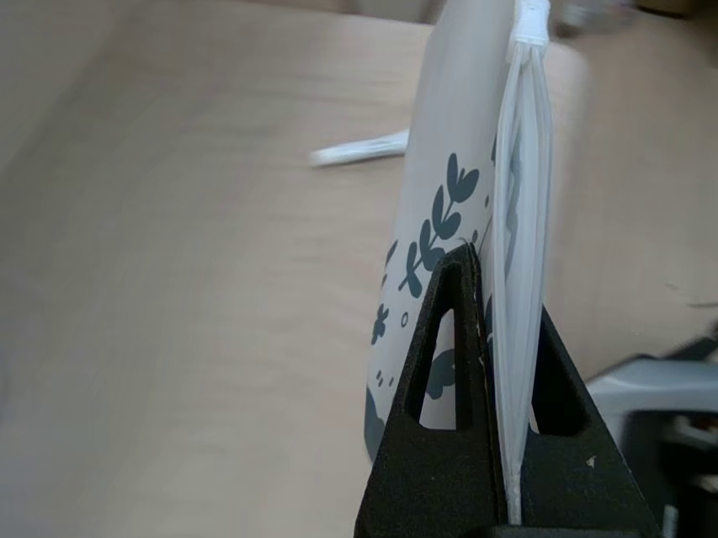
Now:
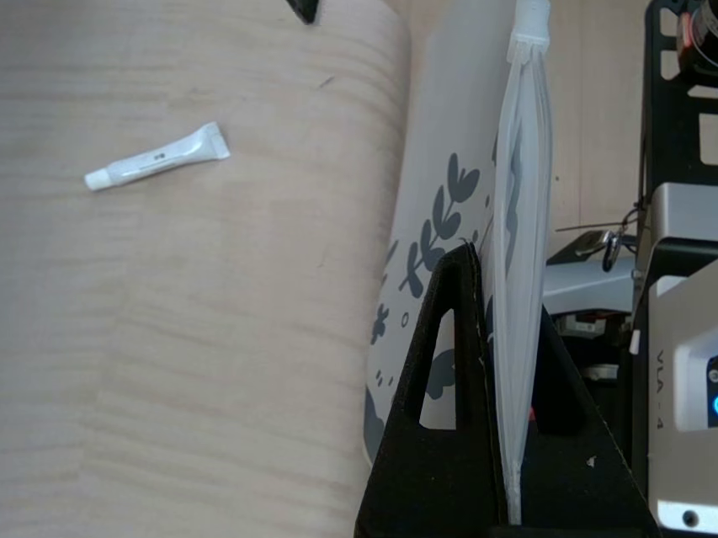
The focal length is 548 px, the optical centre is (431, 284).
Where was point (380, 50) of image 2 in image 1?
[570, 88]
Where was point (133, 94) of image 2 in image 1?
[358, 100]
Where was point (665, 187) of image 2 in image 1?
out of view
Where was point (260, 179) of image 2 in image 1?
hidden
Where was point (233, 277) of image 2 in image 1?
hidden
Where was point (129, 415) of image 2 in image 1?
[319, 351]
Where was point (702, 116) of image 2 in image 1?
out of view
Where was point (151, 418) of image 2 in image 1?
[338, 356]
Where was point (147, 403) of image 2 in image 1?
[337, 343]
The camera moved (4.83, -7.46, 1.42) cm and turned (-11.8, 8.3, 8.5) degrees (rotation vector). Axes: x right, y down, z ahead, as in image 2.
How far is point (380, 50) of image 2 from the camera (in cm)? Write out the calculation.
In image 1: (570, 88)
Lens distortion: small
Corrected for the turn = (570, 88) rotated by (11.8, -8.3, -8.5) degrees = (457, -59)
Parallax in y = -59 − 50 = -109 px
Pixels from centre = -59 − 284 = -343 px
Depth = (focal length × move down − pixels from centre × move ahead) / parallax = (548 × (-7.46) − (-343) × 1.42) / (-109) = (-4088.08 − (-487.06)) / (-109) = -3601.02 / (-109) = 33.0 cm
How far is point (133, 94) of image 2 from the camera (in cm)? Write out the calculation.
In image 1: (358, 100)
Lens distortion: small
Corrected for the turn = (358, 100) rotated by (11.8, -8.3, -8.5) degrees = (224, -25)
Parallax in y = -25 − 94 = -119 px
Pixels from centre = -25 − 284 = -309 px
Depth = (focal length × move down − pixels from centre × move ahead) / parallax = (548 × (-7.46) − (-309) × 1.42) / (-119) = (-4088.08 − (-438.78)) / (-119) = -3649.3 / (-119) = 30.7 cm
